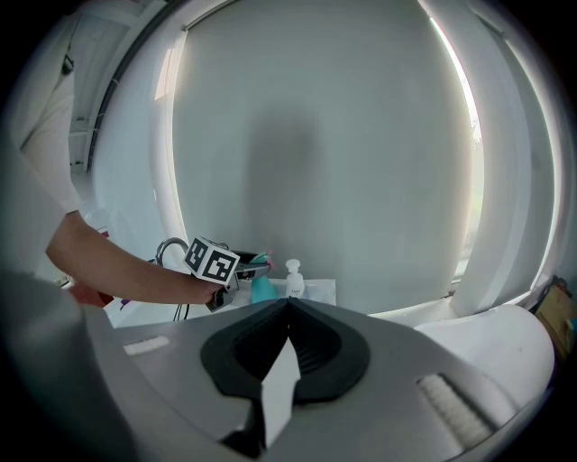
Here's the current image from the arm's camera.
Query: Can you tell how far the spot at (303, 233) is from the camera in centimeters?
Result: Measured from the camera, the spot at (303, 233) is 54.8 centimetres away.
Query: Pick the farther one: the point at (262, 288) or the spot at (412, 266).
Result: For the point at (262, 288) versus the spot at (412, 266), the deeper object is the spot at (412, 266).
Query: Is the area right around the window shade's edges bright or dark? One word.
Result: Bright
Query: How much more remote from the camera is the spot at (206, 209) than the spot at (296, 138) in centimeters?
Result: Relative to the spot at (296, 138), the spot at (206, 209) is further back by 16.6 centimetres.
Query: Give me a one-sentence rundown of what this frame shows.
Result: A fisheye view past a black-tipped gripper shows a bare arm reaching in from the left with a device carrying a marker cube, near a white pump bottle and a large pale shade.
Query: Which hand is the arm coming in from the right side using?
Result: The arm comes in from the left side, not the right.
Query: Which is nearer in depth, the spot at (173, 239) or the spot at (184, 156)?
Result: In this photo, of the spot at (173, 239) and the spot at (184, 156), the one closer to the camera is the spot at (173, 239).
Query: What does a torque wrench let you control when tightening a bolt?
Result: How much torque is applied
